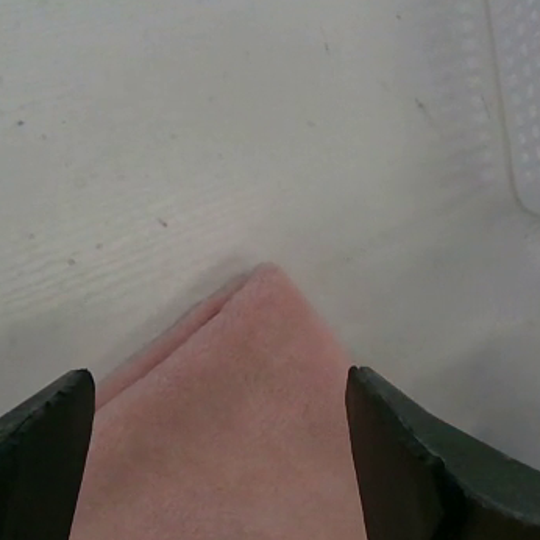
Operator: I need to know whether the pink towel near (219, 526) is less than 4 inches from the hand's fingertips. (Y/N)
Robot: N
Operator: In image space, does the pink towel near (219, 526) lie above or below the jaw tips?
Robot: below
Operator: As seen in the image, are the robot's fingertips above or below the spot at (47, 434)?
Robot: above
